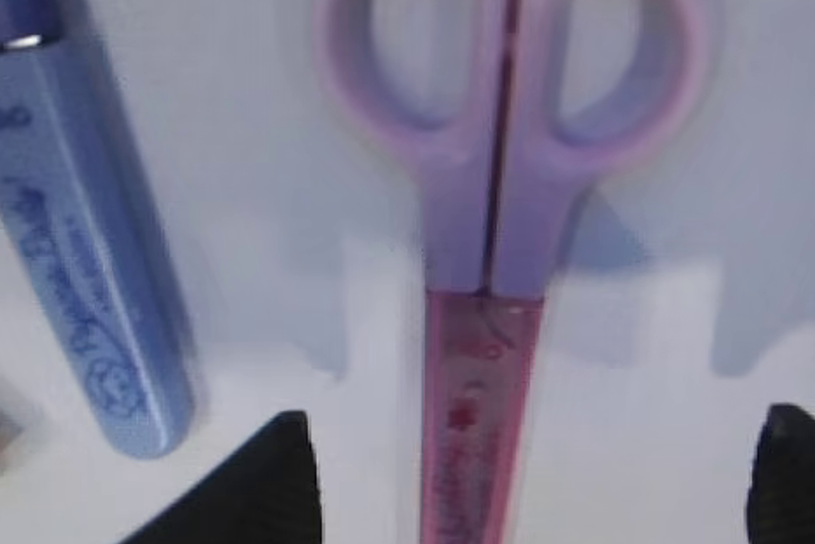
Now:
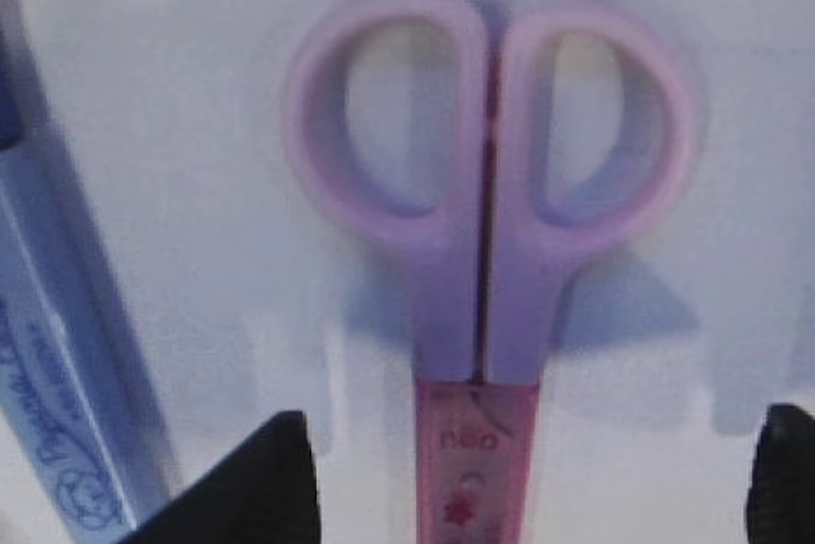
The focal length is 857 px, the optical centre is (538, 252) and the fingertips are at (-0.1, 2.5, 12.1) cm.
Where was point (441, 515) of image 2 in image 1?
[445, 420]
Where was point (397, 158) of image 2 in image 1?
[420, 68]
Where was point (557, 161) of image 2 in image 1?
[572, 79]
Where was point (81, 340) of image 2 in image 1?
[113, 232]
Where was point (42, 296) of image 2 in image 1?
[79, 189]
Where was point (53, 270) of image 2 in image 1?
[89, 165]
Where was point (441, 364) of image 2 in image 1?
[450, 275]
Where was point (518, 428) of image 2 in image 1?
[521, 341]
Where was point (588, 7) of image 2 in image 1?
out of view
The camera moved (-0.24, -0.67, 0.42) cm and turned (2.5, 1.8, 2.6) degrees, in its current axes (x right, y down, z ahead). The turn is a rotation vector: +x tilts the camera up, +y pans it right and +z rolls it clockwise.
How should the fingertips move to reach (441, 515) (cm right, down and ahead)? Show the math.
In image 1: (445, 420)
Lens distortion: small
With the camera's turn undone = (445, 420) rotated by (-2.5, -1.8, -2.6) degrees = (425, 465)
Disparity in y = 465 - 515 = -50 px
Pixels from centre = 465 - 252 = 213 px
Depth = (focal length * move down - pixels from centre * move ahead) / disparity = (857 * (-0.67) - 213 * 0.42) / (-50) = (-574.19 - 89.46) / (-50) = -663.65 / (-50) = 13.3 cm
Right of the camera = (x - centre x) * depth / focal length = (441 - 538) * 13.3 / 857 = -1.5 cm
Down from the camera = (y - centre y) * depth / focal length = (515 - 252) * 13.3 / 857 = 4.1 cm
Offset = (right, down, depth) - fingertips = (-1.5, 4.1, 13.3) - (-0.1, 2.5, 12.1) = (-1.4, 1.6, 1.2) cm
Between the fingers? no
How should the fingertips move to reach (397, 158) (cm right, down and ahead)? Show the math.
In image 1: (420, 68)
Lens distortion: small
With the camera's turn undone = (420, 68) rotated by (-2.5, -1.8, -2.6) degrees = (386, 112)
Disparity in y = 112 - 158 = -46 px
Pixels from centre = 112 - 252 = -140 px
Depth = (focal length * move down - pixels from centre * move ahead) / disparity = (857 * (-0.67) - (-140) * 0.42) / (-46) = (-574.19 - (-58.8)) / (-46) = -515.39 / (-46) = 11.2 cm
Right of the camera = (x - centre x) * depth / focal length = (397 - 538) * 11.2 / 857 = -1.8 cm
Down from the camera = (y - centre y) * depth / focal length = (158 - 252) * 11.2 / 857 = -1.2 cm
Offset = (right, down, depth) - fingertips = (-1.8, -1.2, 11.2) - (-0.1, 2.5, 12.1) = (-1.7, -3.7, -0.9) cm
Between the fingers? no
